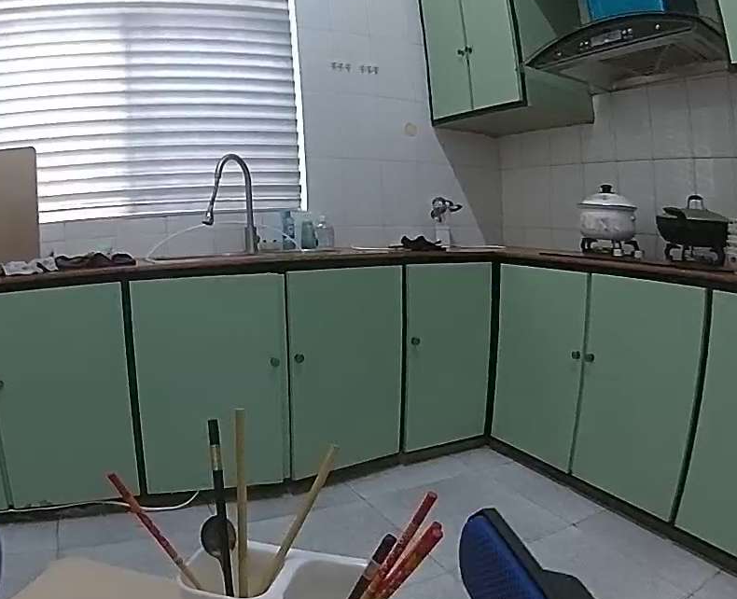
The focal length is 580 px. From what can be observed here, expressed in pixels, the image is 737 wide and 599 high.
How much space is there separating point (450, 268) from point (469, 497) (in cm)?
81.3

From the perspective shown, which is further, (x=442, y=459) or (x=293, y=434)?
(x=442, y=459)

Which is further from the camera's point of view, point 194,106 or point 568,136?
point 568,136

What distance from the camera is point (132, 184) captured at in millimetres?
2039

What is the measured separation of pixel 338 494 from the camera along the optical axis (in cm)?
184.3

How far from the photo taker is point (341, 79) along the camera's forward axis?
2.434 m

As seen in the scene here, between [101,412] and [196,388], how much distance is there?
30.0 centimetres

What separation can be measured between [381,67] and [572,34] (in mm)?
1003

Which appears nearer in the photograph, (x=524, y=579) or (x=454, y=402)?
(x=524, y=579)

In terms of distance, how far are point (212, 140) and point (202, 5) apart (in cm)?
60.7

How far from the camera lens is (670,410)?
4.974 ft

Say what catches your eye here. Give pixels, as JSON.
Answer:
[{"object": "chopsticks", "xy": [303, 515]}]

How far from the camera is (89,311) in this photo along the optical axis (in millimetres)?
1497

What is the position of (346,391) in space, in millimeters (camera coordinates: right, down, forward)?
(-71, 307, 1917)

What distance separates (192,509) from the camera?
1.664m

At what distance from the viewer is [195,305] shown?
64.53 inches

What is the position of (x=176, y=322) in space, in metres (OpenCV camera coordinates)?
(-0.560, 0.064, 1.618)

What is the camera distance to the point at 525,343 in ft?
6.856
